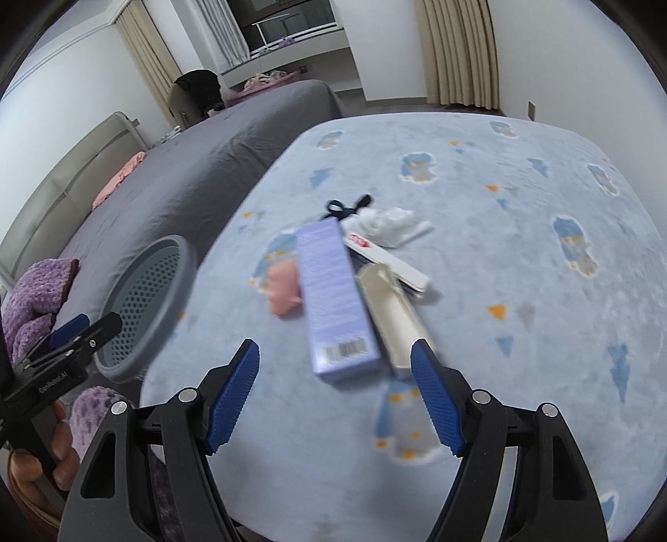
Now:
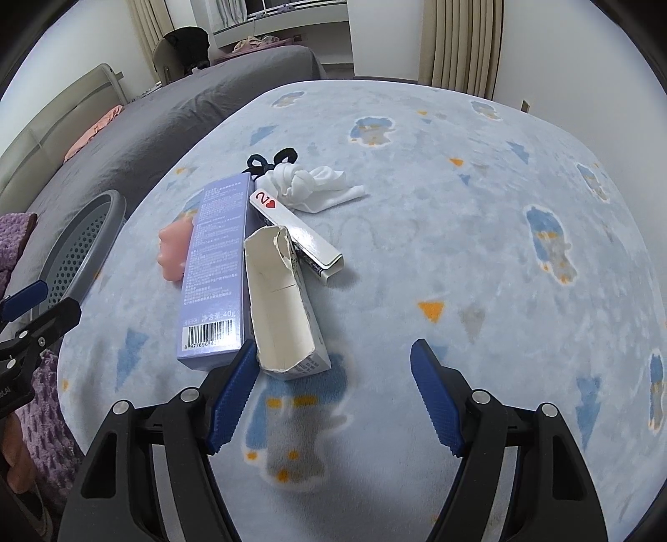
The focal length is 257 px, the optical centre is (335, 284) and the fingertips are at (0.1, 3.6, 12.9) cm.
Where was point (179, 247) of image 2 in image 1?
[289, 284]
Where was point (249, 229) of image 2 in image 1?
[352, 266]
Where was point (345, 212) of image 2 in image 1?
[419, 245]
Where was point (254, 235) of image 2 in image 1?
[364, 271]
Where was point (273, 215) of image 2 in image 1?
[370, 253]
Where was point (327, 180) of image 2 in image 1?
[402, 220]
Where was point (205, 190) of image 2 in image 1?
[294, 234]
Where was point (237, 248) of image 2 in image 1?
[350, 282]
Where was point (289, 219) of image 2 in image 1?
[384, 256]
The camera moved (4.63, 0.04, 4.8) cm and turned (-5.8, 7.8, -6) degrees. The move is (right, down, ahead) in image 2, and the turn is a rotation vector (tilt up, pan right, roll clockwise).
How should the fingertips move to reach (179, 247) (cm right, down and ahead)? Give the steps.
Same point in image 1: (289, 284)
Lens distortion: too large to triangulate
Depth ≈ 15.9 cm
Right of the camera ≈ -11.2 cm
Down from the camera ≈ -2.7 cm
From the fingertips = (right, down, depth) - fingertips = (-11.2, -2.7, 15.9) - (0.1, 3.6, 12.9) = (-11.3, -6.3, 3.0) cm
Is that point where the fingertips would close? no
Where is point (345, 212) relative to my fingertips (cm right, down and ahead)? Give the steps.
Same point in image 1: (419, 245)
Lens distortion: too large to triangulate
Depth ≈ 19.5 cm
Right of the camera = (x - centre x) · depth / focal length = (345 - 335) · 19.5 / 257 = 0.8 cm
Down from the camera = (y - centre y) · depth / focal length = (212 - 284) · 19.5 / 257 = -5.5 cm
From the fingertips = (right, down, depth) - fingertips = (0.8, -5.5, 19.5) - (0.1, 3.6, 12.9) = (0.7, -9.1, 6.6) cm
Is that point where the fingertips would close? no
